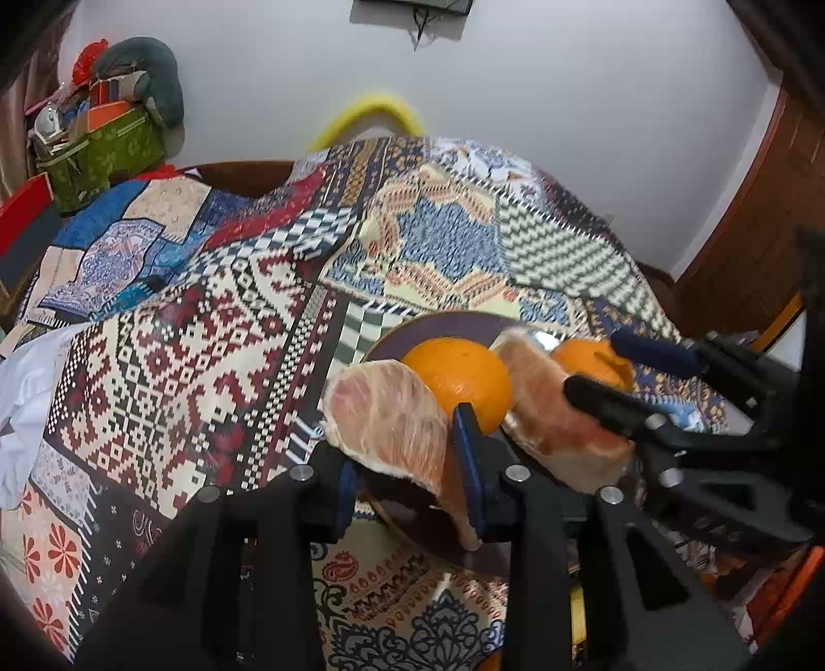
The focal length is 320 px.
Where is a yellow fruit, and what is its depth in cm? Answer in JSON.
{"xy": [459, 371], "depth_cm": 15.2}
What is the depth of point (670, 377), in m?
0.246
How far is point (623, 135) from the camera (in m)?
1.035
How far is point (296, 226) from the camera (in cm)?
32.3
